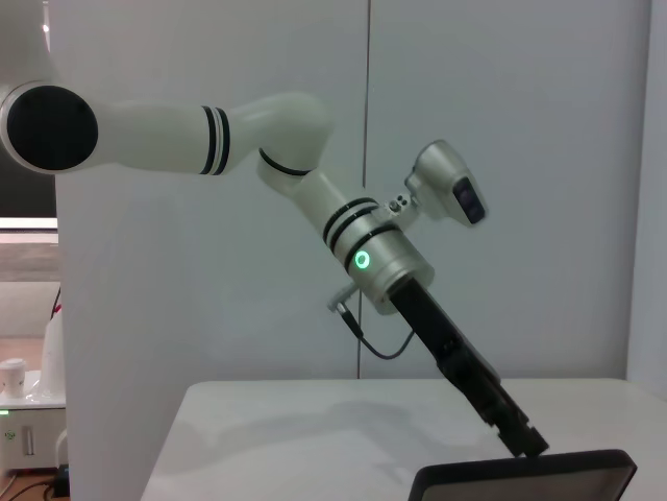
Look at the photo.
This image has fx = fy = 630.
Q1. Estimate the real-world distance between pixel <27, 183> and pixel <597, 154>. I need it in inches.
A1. 189.3 inches

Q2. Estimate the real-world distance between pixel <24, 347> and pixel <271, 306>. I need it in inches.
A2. 109.3 inches

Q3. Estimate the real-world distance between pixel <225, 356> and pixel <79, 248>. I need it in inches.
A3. 8.5 inches

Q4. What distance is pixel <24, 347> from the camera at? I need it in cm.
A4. 311.4 centimetres

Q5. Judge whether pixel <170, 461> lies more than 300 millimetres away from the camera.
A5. Yes

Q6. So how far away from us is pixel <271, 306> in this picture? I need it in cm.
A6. 78.6 centimetres

